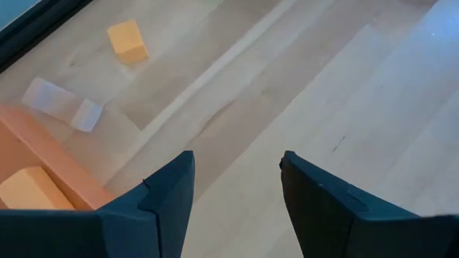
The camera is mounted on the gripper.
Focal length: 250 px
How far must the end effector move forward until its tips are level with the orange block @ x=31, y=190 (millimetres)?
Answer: 91 millimetres
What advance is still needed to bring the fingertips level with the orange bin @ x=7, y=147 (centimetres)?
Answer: 13.5 centimetres
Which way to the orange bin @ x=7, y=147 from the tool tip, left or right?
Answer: left
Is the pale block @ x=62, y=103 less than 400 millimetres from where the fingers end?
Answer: yes
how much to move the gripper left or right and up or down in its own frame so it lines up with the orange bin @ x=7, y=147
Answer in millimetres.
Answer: left by 225 millimetres, then down by 57 millimetres
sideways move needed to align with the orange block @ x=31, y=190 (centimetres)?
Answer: left by 17.5 centimetres
